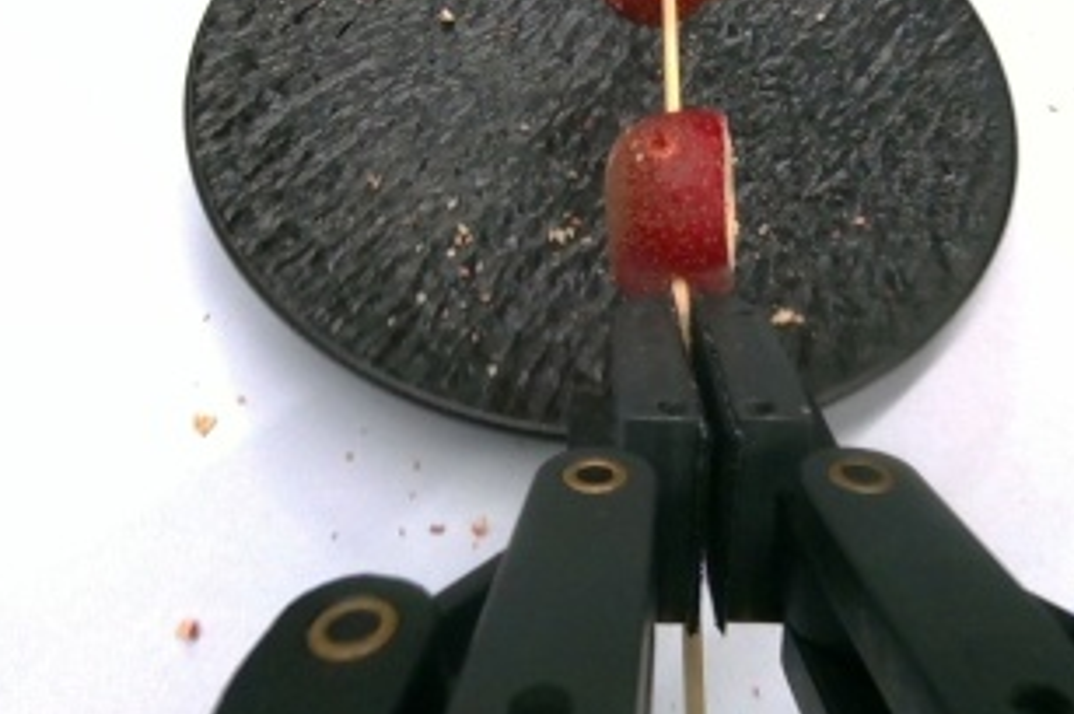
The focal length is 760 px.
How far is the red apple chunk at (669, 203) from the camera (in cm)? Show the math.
Physical span ~ 2.1 cm
Edges: (666, 114), (673, 278)
Span in pixels = sqrt((673 - 666)**2 + (278 - 114)**2) = 164 px
Depth = focal length * physical span / span in pixels = 760 * 2.1 / 164 = 9.7 cm
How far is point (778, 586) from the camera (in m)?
0.076
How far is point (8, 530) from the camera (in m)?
0.154
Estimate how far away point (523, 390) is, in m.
0.153
